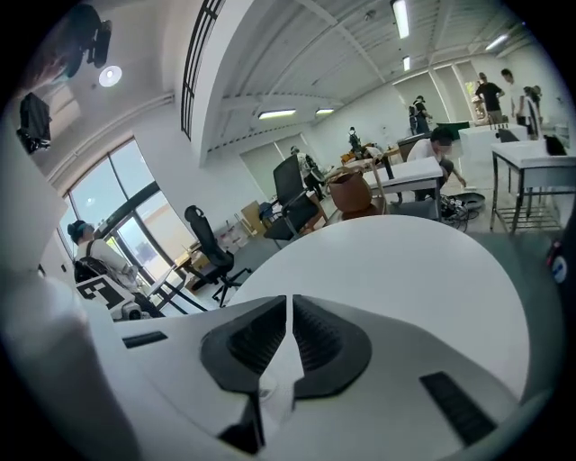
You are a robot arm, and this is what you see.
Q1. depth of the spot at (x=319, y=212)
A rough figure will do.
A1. 76 in

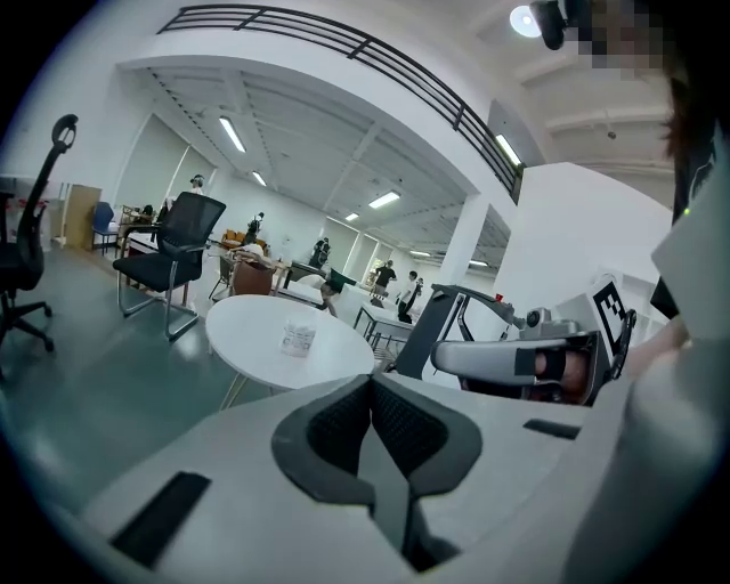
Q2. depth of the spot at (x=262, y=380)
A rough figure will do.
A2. 10 in

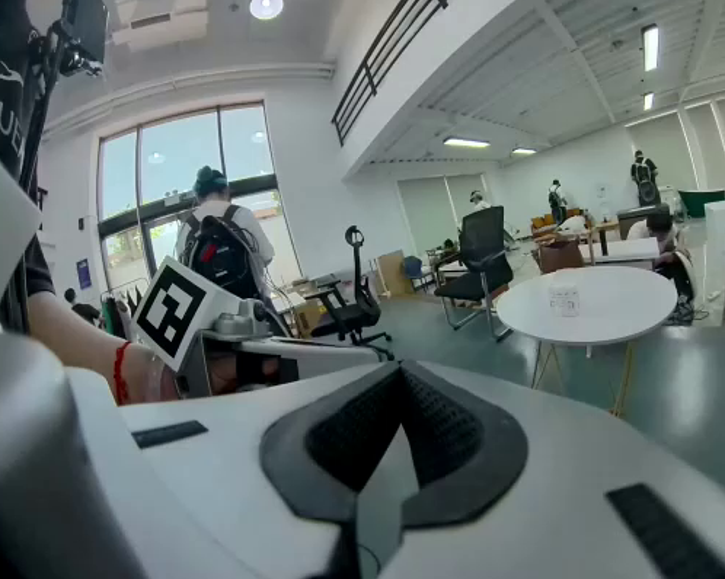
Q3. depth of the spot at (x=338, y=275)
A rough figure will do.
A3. 149 in

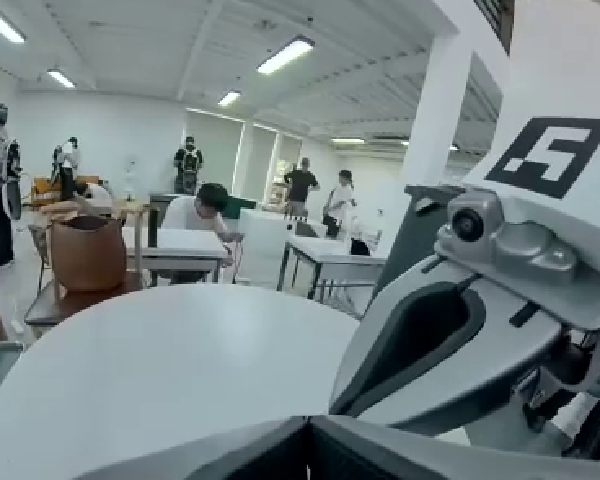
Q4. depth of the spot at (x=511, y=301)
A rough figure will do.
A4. 3 in

